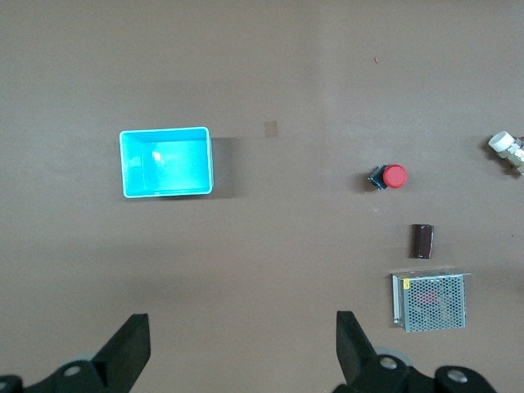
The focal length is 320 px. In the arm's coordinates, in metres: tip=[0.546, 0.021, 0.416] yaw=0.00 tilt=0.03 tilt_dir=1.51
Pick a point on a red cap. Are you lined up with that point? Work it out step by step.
Red cap: at (395, 175)
Going straight down, the gripper lands at: (259, 221)
Offset right in the picture ≈ 0.226 m
Offset up in the picture ≈ 0.079 m
Picture right, in the arm's axes = (cos(yaw), sin(yaw)) = (cos(0.00), sin(0.00)) = (1.000, 0.000)
Picture up, in the arm's axes = (-sin(yaw), cos(yaw)) = (0.000, 1.000)
Move = offset right * picture right + offset up * picture up = 0.226 * (1.000, 0.000) + 0.079 * (0.000, 1.000) = (0.226, 0.079) m
Target = tip + move = (0.546, 0.021) + (0.226, 0.079) = (0.772, 0.100) m
Distance to move = sqrt(0.226^2 + 0.079^2) = 0.239 m
Lined up (within 0.02 m)? 0.239 >= 0.02, so no
